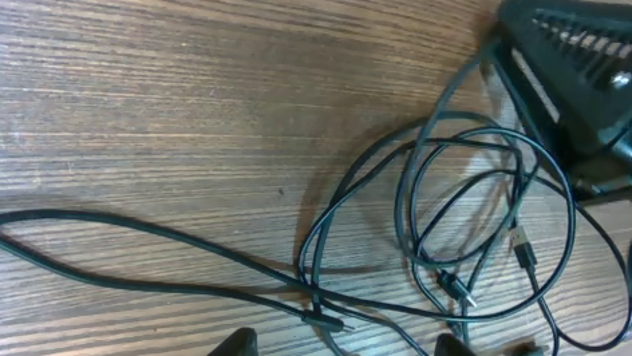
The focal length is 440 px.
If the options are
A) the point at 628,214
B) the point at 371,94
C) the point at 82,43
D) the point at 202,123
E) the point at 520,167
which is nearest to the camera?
the point at 82,43

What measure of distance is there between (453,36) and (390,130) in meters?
0.063

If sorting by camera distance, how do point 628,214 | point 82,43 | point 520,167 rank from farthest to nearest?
point 628,214 → point 520,167 → point 82,43

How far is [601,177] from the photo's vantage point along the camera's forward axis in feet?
0.612

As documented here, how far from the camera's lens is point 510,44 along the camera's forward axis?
222 mm

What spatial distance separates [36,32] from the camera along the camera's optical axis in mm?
153

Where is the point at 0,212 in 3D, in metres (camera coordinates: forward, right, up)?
(0.160, -0.110, -0.012)

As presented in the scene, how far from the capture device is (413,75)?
0.227 m

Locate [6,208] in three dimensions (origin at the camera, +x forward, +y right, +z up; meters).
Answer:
(0.160, -0.108, -0.011)

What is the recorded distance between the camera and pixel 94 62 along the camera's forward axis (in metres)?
0.162

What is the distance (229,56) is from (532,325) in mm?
319

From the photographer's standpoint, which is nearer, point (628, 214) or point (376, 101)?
point (376, 101)

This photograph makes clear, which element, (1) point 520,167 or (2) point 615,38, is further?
(1) point 520,167

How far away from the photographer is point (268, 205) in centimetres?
20.6

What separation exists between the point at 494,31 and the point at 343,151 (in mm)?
104

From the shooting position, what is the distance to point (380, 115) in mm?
224

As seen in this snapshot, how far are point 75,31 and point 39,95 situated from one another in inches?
1.00

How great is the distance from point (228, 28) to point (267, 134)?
0.046m

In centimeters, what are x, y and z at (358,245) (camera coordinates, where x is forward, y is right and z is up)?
(23.6, 2.3, -3.7)

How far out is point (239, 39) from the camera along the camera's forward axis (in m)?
0.183

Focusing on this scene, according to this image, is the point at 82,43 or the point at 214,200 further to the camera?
the point at 214,200

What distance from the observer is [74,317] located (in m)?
0.179

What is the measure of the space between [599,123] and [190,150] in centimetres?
16.4
